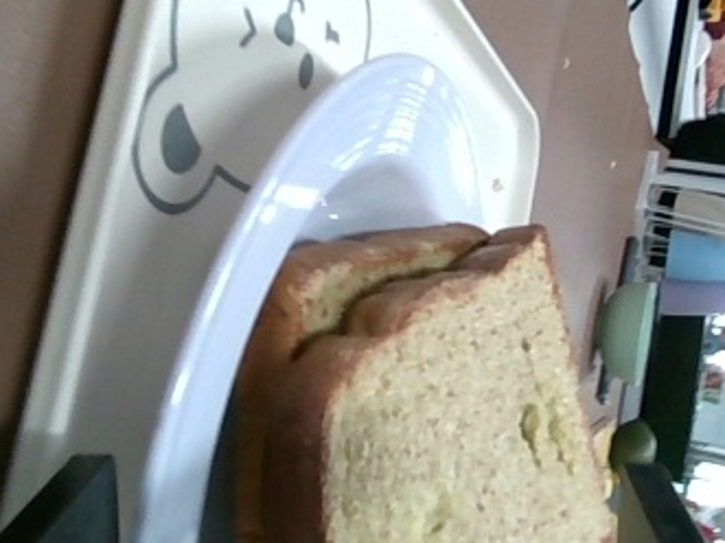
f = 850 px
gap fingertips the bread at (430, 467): 50 millimetres.
